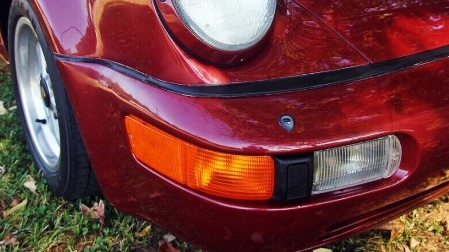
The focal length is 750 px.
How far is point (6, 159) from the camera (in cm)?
211.1
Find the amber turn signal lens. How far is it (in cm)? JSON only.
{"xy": [200, 164], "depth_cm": 131.2}
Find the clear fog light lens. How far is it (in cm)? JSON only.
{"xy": [355, 164], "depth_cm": 133.3}
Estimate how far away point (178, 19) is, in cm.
136.2
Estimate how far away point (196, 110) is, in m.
1.310
